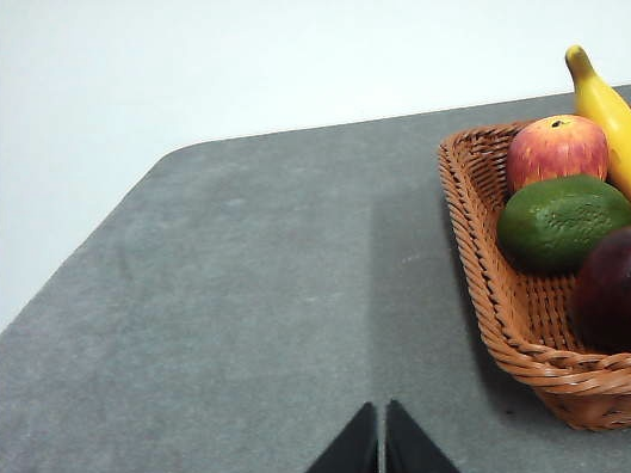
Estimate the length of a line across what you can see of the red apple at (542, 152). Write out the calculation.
Real size ≈ 6.5 cm
Edge pixels: (507, 156), (606, 145)
Size in pixels = √((606 − 507)² + (156 − 145)²) = 100 px
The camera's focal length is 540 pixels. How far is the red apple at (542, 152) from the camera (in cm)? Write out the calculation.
Depth = focal length × real size / size in pixels = 540 × 6.5 / 100 = 35.1 cm
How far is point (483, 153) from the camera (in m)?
0.431
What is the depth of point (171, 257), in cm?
44.6
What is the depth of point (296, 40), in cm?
65.0
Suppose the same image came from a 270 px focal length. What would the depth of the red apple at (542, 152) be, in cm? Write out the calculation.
Depth = focal length × real size / size in pixels = 270 × 6.5 / 100 = 17.6 cm
